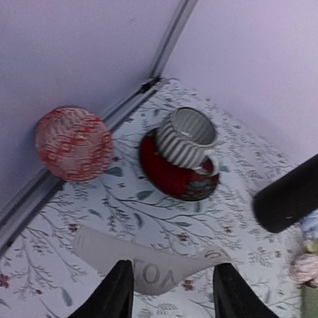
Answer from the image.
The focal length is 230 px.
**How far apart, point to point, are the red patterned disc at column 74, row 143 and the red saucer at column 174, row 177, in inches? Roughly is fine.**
I get 7 in.

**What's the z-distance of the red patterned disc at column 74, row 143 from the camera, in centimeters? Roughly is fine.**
About 33 cm from the camera.

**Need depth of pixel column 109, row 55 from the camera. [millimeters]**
Looks like 341 mm.

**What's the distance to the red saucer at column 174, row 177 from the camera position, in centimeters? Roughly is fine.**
It's 38 cm away.

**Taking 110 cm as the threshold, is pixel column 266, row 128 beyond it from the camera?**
Nope.

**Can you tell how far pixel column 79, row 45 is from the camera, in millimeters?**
I'd say 256 mm.

